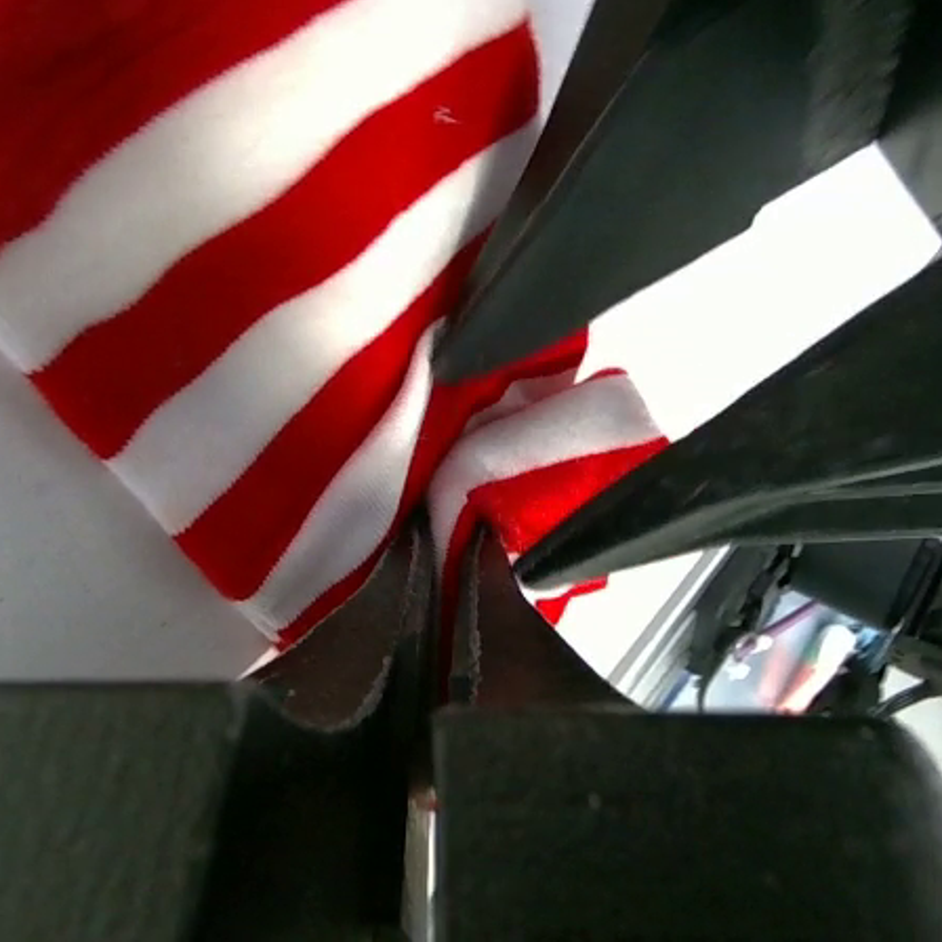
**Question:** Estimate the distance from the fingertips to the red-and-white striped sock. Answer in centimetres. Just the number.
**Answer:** 8.2

